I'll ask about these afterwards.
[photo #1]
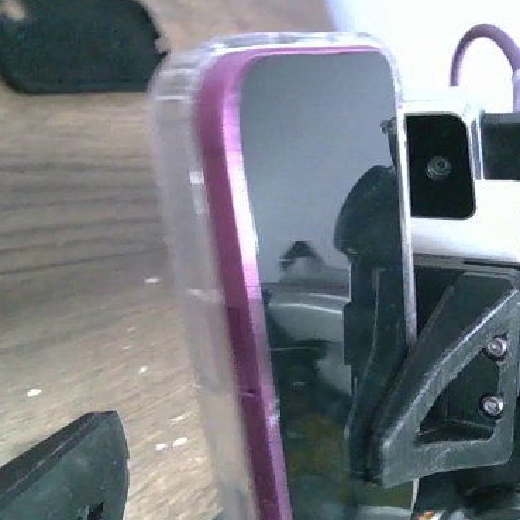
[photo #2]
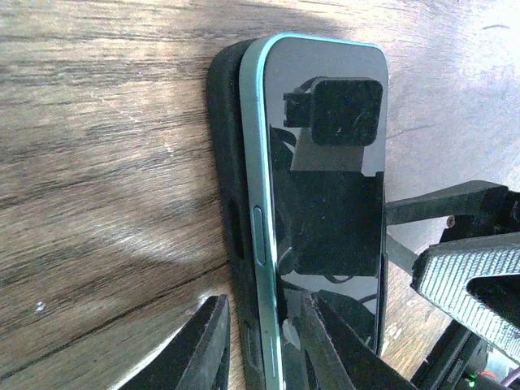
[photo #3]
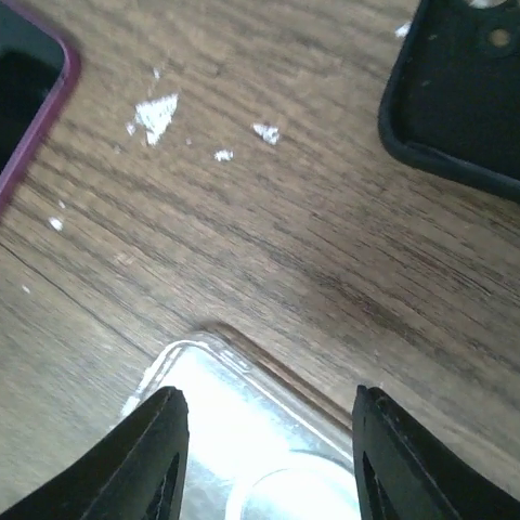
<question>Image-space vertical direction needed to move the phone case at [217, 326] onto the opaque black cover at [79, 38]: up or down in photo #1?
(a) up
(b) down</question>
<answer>a</answer>
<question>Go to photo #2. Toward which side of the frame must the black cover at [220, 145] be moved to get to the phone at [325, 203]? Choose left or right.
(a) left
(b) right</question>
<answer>b</answer>
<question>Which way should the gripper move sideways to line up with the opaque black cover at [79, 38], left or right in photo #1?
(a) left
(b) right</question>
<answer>a</answer>
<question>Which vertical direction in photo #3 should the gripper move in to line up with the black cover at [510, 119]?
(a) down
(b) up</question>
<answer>b</answer>
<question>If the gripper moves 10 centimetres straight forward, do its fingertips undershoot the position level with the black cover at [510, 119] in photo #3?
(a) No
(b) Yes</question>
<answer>a</answer>
